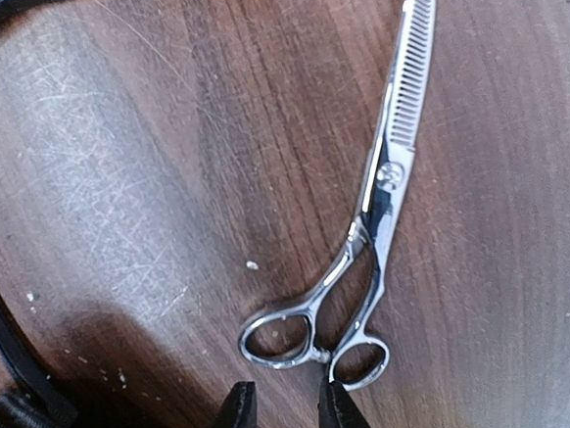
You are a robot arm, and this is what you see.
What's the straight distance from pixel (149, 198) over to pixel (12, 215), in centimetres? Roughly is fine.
~6 cm
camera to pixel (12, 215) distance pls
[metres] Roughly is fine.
~0.09 m
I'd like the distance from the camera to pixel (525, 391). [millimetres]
~135 mm
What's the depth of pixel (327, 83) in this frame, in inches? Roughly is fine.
~4 in
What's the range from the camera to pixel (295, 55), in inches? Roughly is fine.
~3 in
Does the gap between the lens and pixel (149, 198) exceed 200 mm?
No
